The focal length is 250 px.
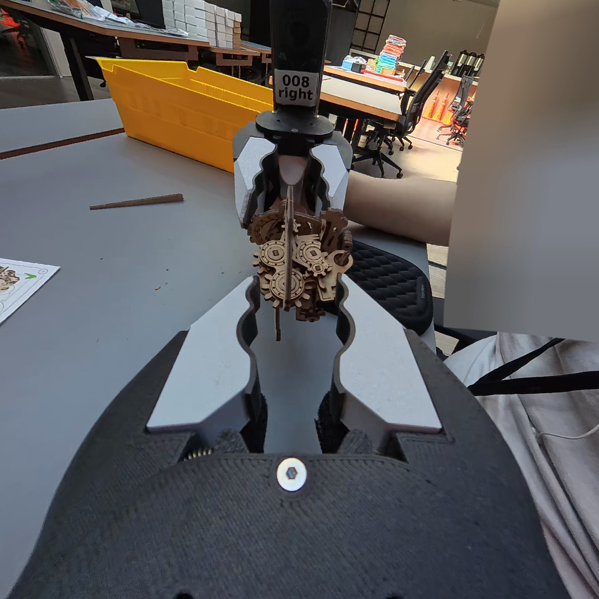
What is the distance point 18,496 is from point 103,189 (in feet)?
1.098

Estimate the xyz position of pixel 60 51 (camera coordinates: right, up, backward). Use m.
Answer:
(-3.033, 3.156, -3.192)

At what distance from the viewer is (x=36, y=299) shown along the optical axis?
20.1 centimetres

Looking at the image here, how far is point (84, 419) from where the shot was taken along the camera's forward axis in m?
0.153

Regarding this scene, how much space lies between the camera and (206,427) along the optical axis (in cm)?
6.4

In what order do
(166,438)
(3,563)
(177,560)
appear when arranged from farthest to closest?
(3,563), (166,438), (177,560)

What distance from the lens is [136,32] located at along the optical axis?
1.639 m

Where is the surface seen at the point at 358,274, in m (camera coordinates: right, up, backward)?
(0.066, 0.028, -0.279)

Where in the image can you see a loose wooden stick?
[136,201]

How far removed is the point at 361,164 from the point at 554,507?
3499 millimetres

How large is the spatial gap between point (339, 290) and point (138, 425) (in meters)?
0.094

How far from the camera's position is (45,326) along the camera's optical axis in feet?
0.616

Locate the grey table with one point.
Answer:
(113, 259)

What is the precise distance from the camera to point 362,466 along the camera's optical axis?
0.168 feet

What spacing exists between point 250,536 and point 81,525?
33mm

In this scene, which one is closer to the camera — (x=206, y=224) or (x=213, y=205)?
(x=206, y=224)

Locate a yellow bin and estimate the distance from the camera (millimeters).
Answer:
[181,107], 385 millimeters

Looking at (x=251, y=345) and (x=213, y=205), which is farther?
(x=213, y=205)

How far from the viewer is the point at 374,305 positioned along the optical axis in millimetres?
106

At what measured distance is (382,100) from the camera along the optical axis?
5.337ft
